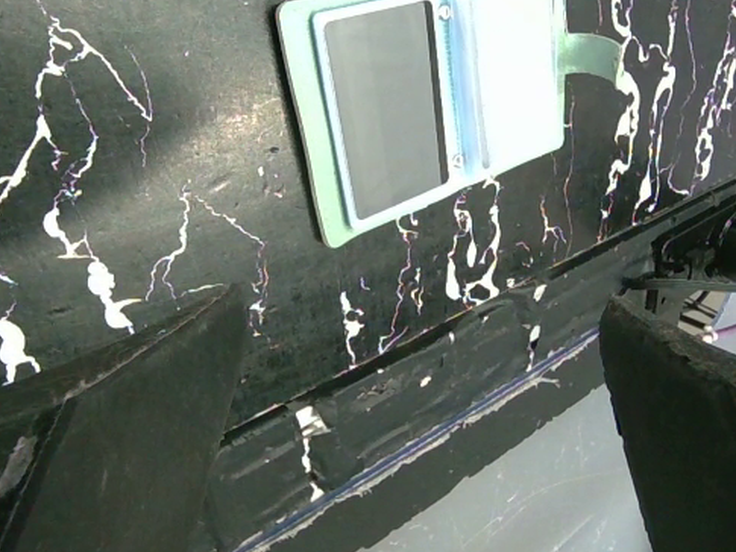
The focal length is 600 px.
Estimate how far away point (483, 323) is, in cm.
35.6
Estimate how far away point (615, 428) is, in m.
0.51
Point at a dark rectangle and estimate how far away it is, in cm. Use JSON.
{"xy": [383, 61], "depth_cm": 24.6}
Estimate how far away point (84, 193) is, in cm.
20.0
